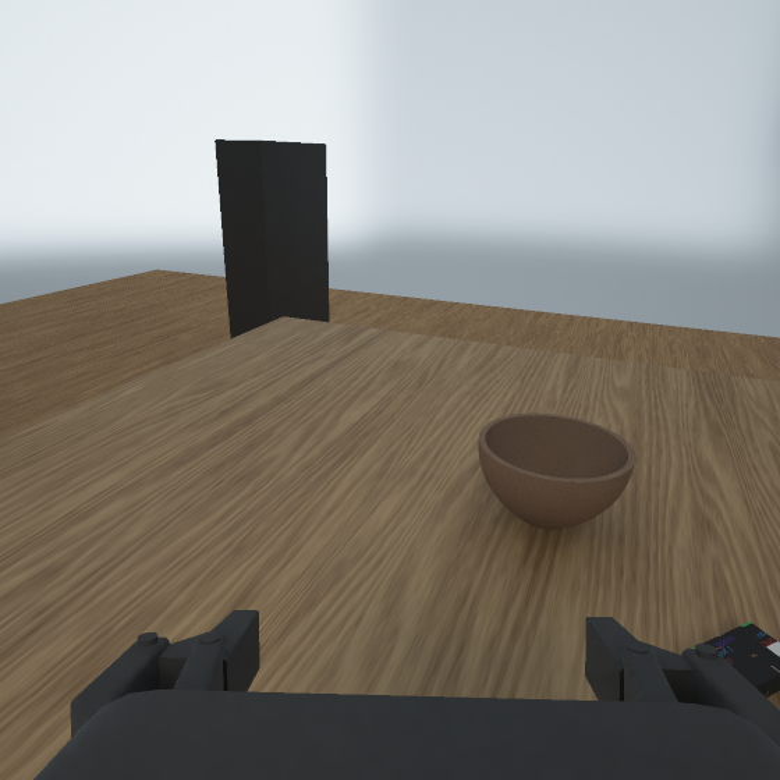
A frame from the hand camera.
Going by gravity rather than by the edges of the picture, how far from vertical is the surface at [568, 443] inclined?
17°.
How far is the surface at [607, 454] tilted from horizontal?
78°.
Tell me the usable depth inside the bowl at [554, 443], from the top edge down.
6.0cm.
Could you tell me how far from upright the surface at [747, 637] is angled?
90°.
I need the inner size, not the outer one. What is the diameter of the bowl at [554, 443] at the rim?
10.6cm.
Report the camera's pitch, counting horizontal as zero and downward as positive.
22°.
